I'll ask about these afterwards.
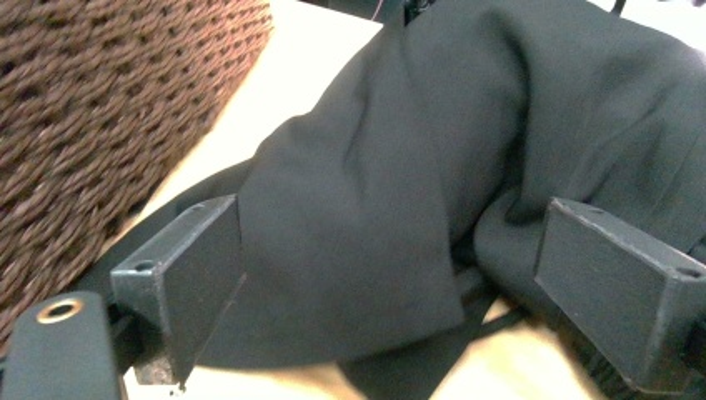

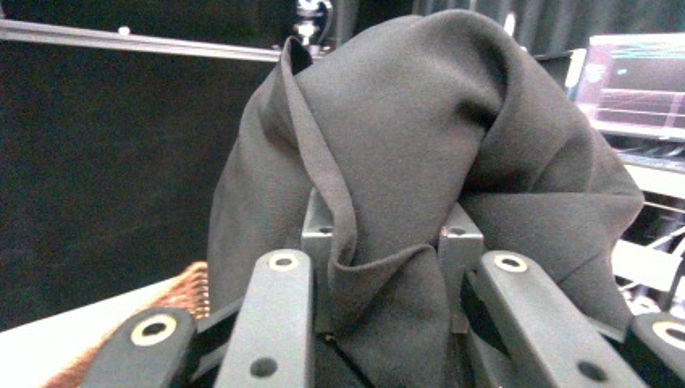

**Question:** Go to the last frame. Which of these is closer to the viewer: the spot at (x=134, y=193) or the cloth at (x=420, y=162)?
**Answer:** The cloth at (x=420, y=162)

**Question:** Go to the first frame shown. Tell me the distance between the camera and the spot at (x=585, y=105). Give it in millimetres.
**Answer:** 139 mm

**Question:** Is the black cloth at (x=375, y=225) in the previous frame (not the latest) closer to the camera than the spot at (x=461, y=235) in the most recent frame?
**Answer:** Nope

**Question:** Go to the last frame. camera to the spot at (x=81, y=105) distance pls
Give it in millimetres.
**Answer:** 944 mm

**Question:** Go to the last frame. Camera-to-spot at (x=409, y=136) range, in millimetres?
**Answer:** 80 mm

